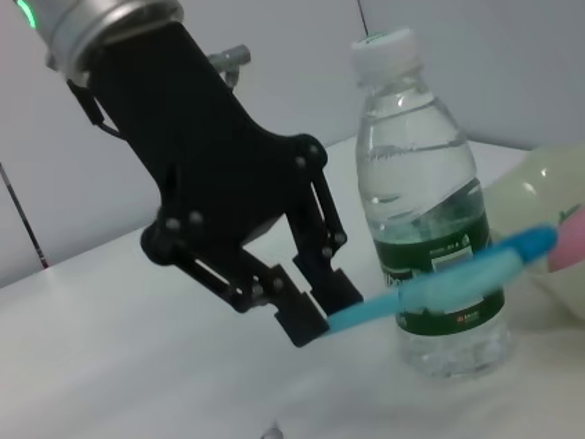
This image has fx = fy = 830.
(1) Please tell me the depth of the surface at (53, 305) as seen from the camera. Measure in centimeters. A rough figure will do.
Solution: 73 centimeters
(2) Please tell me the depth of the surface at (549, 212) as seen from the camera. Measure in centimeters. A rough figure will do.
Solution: 53 centimeters
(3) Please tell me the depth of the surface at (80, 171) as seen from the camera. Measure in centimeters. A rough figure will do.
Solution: 83 centimeters
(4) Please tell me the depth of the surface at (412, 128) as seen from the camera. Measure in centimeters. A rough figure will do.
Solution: 39 centimeters
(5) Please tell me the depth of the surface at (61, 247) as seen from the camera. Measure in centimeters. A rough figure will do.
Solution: 84 centimeters
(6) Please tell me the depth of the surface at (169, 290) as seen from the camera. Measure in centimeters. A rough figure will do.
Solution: 68 centimeters
